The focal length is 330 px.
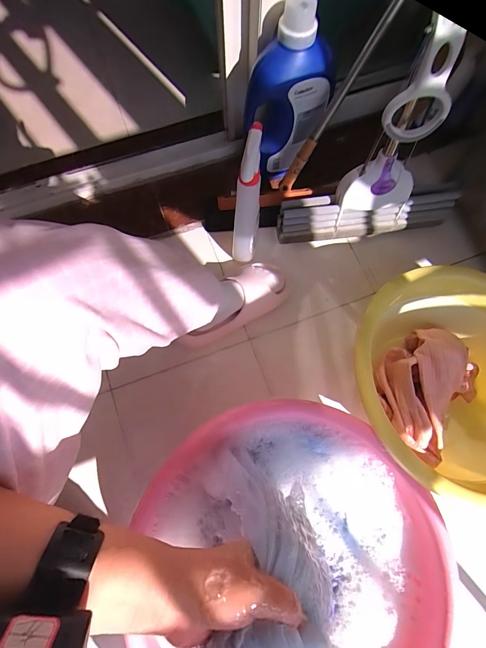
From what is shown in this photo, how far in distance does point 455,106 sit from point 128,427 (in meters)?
0.988

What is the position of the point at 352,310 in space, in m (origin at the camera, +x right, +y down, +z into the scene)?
(0.240, -0.030, 0.724)

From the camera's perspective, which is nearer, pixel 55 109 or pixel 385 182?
pixel 385 182

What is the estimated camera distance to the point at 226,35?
2.248 ft

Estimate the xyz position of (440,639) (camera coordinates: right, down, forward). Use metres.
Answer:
(0.252, 0.403, 0.422)

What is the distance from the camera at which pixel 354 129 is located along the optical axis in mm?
781

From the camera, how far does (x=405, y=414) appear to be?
537mm

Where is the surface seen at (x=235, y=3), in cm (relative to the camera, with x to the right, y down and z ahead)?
(-1.3, -59.8, 61.6)

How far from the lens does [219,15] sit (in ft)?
2.289

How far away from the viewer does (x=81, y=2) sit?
919 mm

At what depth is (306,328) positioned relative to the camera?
0.709m

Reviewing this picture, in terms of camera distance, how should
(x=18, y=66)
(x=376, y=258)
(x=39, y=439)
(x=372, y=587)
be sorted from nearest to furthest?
1. (x=39, y=439)
2. (x=372, y=587)
3. (x=376, y=258)
4. (x=18, y=66)

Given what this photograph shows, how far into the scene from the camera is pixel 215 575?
24.7cm

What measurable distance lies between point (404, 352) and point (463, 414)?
0.558 feet

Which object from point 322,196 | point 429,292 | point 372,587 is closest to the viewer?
point 372,587

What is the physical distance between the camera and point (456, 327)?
0.659 meters

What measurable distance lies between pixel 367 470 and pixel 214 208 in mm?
601

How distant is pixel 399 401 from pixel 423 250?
396 millimetres

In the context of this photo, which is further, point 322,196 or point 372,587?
point 322,196

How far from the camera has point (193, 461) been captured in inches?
19.26

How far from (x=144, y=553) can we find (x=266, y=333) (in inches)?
19.46

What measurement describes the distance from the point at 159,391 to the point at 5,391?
1.495ft

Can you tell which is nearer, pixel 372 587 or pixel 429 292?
pixel 372 587
